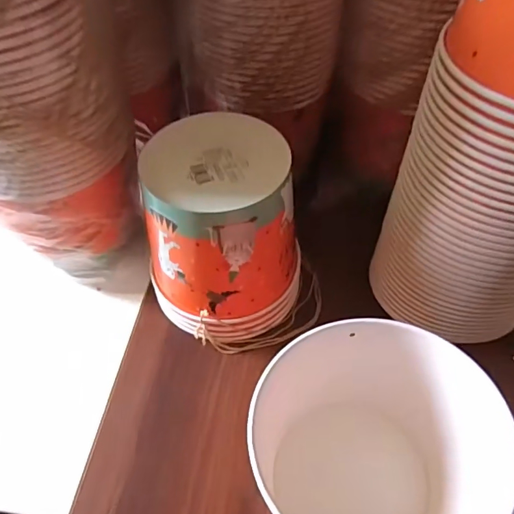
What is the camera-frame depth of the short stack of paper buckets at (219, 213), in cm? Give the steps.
Edge pixels: (219, 111), (220, 343)
True span parallel to the image plane ≈ 23.1 cm
Span in the image = sqrt((220 - 219)^2 + (343 - 111)^2) = 232 px
Focal length ≈ 450 px
Distance = focal length * true span / span in the image = 450 * 23.1 / 232 = 44.8 cm
